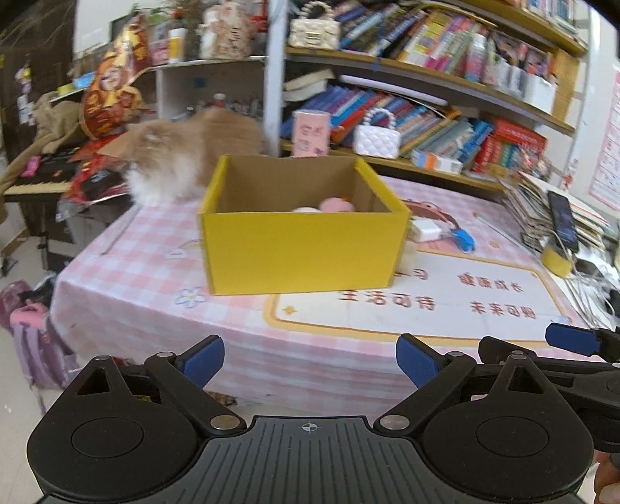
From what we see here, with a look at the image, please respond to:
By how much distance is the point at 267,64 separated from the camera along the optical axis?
617mm

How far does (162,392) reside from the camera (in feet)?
0.239

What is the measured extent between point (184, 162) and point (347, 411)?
530 mm

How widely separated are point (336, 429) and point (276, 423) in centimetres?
1.4

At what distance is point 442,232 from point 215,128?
54.9cm

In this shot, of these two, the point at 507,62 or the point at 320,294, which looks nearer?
the point at 320,294

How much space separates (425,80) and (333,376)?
0.828 metres

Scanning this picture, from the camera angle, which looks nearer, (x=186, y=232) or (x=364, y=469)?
(x=364, y=469)

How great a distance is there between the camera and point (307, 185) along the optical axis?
499 millimetres

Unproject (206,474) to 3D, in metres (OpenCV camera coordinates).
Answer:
(-0.020, 0.039, 0.042)

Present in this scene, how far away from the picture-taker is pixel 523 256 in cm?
50.8

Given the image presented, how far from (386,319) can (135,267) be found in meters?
0.366

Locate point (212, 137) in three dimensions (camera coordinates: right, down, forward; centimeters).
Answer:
(-22.2, -29.4, 57.9)

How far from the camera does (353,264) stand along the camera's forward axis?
0.355m

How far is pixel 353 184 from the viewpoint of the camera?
1.655 feet

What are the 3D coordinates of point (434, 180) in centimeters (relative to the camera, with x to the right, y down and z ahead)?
(36.8, -25.8, 78.0)

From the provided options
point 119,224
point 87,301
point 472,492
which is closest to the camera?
point 472,492

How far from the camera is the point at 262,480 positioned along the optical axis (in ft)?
0.139

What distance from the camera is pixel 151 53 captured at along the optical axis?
2.177 feet

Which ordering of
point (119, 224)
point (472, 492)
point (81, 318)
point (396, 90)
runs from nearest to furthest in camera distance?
point (472, 492), point (81, 318), point (119, 224), point (396, 90)

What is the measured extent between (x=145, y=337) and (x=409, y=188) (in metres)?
0.678

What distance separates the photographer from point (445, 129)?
2.382 feet

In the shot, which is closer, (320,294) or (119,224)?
(320,294)
